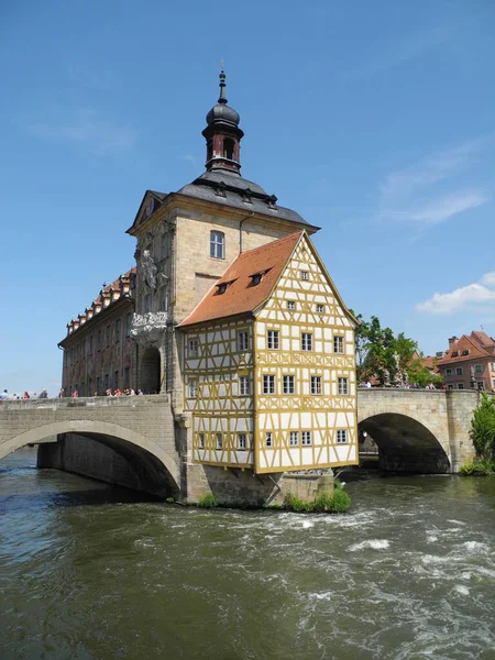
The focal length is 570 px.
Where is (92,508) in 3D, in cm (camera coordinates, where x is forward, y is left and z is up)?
(2419, 655, -758)

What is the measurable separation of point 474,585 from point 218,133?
2632 cm

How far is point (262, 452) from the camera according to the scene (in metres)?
21.1

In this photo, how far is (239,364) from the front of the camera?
22109 millimetres

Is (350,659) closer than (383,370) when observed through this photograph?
Yes

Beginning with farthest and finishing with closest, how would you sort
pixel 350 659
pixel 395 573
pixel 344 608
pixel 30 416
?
pixel 30 416 → pixel 395 573 → pixel 344 608 → pixel 350 659

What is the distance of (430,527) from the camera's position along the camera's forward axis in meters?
19.8

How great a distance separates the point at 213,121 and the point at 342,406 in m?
18.0

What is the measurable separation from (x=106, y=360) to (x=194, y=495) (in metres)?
17.8

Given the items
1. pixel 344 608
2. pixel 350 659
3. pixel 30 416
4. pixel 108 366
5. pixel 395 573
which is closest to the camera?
pixel 350 659

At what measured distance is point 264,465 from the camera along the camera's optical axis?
21.1m

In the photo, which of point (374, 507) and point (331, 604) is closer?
point (331, 604)

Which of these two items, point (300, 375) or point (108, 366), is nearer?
point (300, 375)

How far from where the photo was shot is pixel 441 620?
11.7 metres

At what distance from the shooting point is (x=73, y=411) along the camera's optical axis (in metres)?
21.7

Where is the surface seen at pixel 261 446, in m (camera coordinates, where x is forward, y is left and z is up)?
(21.09, -0.51, -4.29)

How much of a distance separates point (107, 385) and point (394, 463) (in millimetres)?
19738

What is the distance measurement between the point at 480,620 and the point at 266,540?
729 cm

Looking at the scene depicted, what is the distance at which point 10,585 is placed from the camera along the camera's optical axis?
14.3 m

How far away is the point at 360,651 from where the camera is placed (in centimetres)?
1038

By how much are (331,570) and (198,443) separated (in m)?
10.0

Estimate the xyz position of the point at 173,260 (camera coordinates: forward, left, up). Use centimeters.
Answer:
(2577, 335, 316)

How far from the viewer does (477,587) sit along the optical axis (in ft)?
44.7
